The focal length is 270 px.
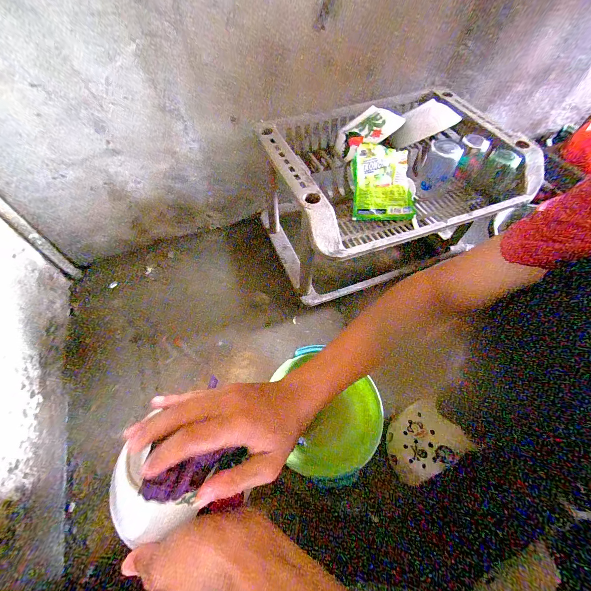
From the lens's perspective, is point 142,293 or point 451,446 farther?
point 142,293

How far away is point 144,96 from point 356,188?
0.426 m

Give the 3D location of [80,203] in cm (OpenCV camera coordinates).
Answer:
(-48.5, -20.7, 61.4)

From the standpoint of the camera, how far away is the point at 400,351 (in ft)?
2.120

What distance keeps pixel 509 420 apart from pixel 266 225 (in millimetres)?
679

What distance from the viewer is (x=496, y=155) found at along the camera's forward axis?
49.7 cm

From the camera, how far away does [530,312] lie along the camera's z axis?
21.91 inches

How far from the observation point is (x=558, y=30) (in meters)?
0.716

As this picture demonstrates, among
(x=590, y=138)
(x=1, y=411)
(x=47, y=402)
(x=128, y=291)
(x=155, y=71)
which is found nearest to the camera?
(x=1, y=411)

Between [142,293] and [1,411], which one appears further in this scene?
[142,293]

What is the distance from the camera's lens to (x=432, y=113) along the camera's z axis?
54.1 cm

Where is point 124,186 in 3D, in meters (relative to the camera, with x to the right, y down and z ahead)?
(-0.390, -0.248, 0.619)

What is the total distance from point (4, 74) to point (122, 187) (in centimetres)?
22.8

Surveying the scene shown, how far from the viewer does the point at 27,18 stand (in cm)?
38.2

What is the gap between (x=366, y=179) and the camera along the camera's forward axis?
51.2 centimetres

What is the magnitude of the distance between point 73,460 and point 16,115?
0.620 metres

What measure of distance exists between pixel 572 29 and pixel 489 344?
34.81 inches

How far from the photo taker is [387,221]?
53.2 centimetres

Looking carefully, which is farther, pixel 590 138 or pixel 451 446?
pixel 590 138

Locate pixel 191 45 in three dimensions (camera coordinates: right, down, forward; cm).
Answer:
(-18.0, -43.4, 47.1)

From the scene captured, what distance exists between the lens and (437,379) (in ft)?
1.932

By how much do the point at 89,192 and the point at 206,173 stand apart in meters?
0.256

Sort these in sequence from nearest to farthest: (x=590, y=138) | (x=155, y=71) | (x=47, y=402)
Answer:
(x=155, y=71), (x=47, y=402), (x=590, y=138)
